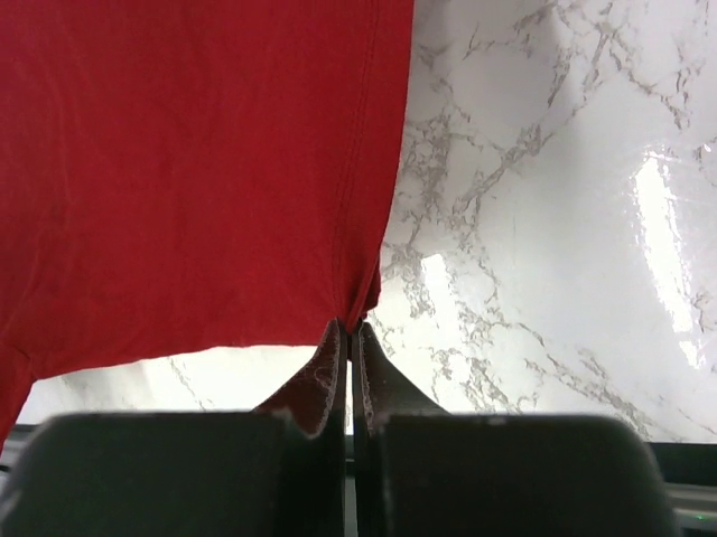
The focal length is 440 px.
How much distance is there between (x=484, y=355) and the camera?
249 millimetres

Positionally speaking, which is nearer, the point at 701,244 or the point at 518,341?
the point at 701,244

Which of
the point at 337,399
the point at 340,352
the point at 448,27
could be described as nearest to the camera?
the point at 337,399

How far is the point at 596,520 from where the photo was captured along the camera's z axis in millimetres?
29

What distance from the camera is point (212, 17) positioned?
0.812 feet

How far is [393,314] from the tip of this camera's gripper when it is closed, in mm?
124

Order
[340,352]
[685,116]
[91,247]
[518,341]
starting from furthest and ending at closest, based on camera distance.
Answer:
1. [91,247]
2. [518,341]
3. [685,116]
4. [340,352]

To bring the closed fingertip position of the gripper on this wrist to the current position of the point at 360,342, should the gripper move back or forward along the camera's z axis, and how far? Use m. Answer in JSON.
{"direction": "back", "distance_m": 0.031}

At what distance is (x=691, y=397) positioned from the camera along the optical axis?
0.21m

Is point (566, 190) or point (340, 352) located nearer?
point (340, 352)

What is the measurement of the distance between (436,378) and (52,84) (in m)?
0.33

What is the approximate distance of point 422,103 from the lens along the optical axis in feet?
0.75

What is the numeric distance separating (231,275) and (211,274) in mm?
17

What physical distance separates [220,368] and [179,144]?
0.18 meters

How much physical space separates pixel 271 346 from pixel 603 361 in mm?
216

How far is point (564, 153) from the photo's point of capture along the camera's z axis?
204 millimetres

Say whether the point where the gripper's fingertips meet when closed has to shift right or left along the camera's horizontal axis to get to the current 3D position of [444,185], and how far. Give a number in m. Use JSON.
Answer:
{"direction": "right", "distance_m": 0.049}

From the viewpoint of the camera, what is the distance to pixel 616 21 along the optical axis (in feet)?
0.60

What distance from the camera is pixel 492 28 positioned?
0.20 m

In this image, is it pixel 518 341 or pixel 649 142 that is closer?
pixel 649 142

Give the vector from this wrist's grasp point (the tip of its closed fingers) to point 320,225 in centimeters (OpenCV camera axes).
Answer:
(-1.9, -4.7, 10.8)

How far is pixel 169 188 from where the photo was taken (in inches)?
11.58

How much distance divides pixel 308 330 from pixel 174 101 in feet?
0.56

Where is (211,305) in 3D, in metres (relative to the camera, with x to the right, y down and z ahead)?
(-0.103, 0.026, 0.311)

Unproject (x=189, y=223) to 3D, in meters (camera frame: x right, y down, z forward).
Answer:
(-0.113, -0.031, 0.296)

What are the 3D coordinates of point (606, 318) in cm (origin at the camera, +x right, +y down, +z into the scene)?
(12.3, 2.4, 21.4)

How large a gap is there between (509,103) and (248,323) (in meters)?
0.21
